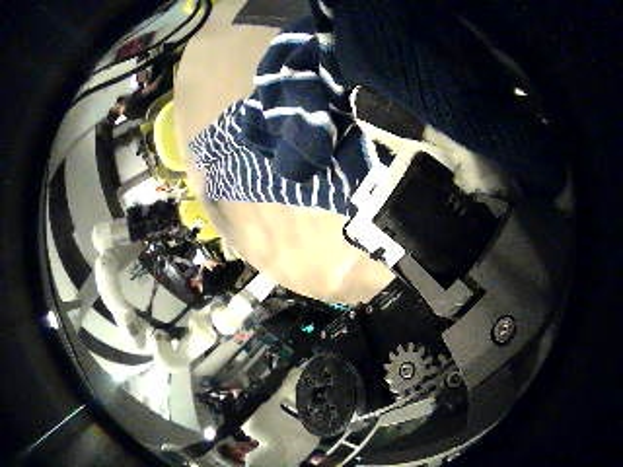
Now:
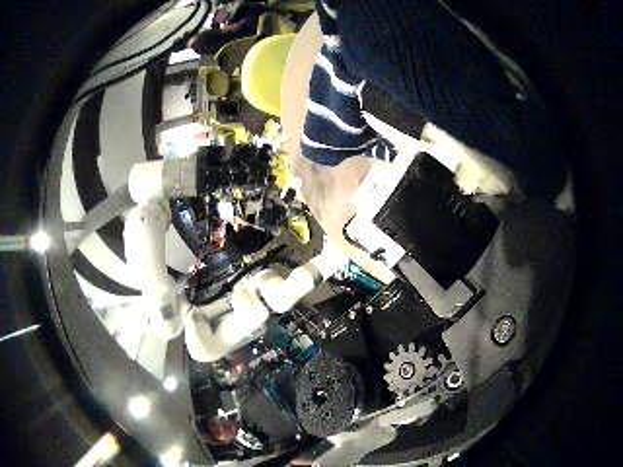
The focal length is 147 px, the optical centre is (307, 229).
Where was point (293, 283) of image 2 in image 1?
[232, 308]
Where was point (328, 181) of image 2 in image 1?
[226, 221]
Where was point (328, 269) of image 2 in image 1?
[261, 288]
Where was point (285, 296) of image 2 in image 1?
[228, 320]
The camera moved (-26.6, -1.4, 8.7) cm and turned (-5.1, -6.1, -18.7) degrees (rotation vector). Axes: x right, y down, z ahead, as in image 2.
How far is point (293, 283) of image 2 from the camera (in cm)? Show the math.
Same point in image 1: (232, 308)
Lens distortion: too large to triangulate
Depth ≈ 46.2 cm
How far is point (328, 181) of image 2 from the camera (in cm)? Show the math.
Same point in image 1: (226, 221)
Lens distortion: too large to triangulate
Depth ≈ 41.8 cm
